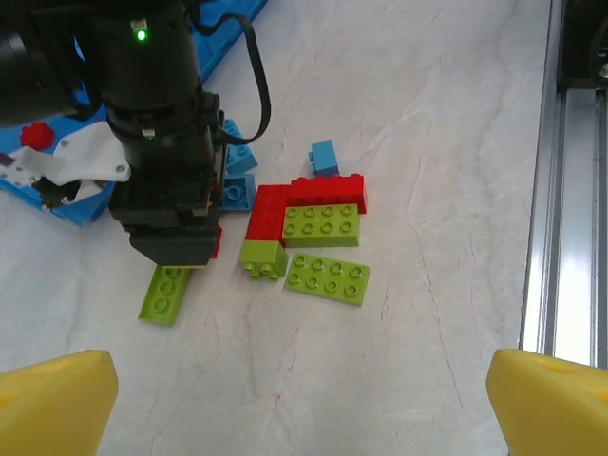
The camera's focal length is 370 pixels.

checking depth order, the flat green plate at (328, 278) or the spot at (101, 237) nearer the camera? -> flat green plate at (328, 278)
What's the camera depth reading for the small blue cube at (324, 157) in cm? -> 33.3
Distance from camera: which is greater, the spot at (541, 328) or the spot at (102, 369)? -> spot at (541, 328)
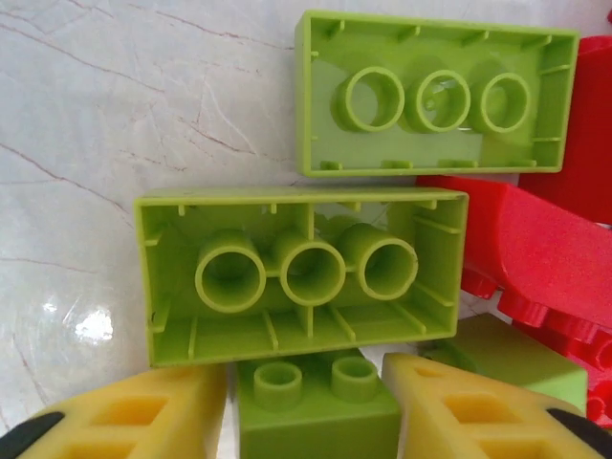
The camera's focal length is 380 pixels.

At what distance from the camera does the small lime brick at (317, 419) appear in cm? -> 7.1
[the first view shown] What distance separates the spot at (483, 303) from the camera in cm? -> 26.9
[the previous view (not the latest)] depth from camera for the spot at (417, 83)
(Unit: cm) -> 39.2
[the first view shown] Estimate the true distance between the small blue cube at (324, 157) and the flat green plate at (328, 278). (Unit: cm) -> 10.9
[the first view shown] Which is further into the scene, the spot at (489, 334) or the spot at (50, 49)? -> spot at (489, 334)
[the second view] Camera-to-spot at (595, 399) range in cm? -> 9.9
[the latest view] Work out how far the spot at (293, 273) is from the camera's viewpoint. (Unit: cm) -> 8.7
